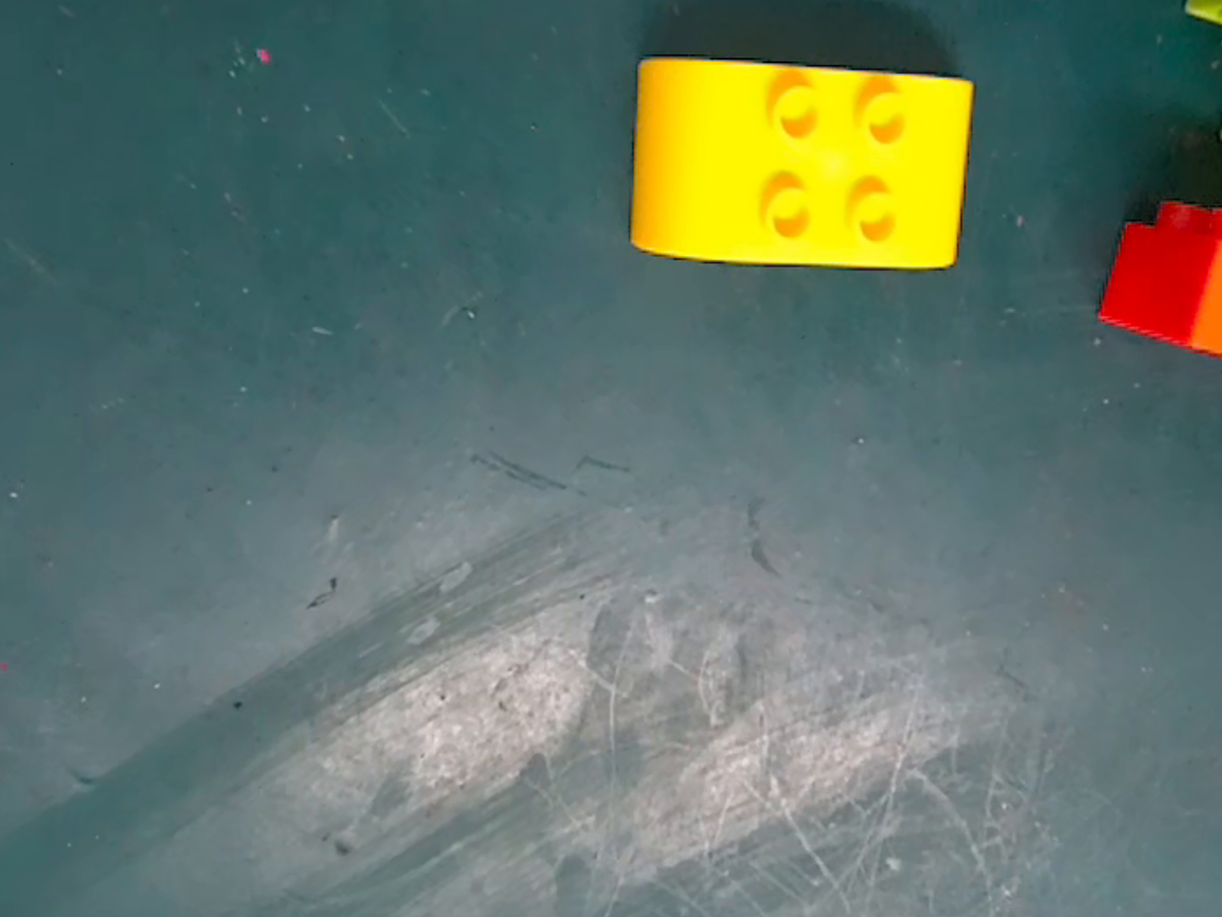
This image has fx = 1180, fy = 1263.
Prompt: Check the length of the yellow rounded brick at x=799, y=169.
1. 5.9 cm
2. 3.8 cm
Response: 1

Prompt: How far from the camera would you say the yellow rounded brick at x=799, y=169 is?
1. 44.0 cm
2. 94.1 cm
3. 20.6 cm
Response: 3

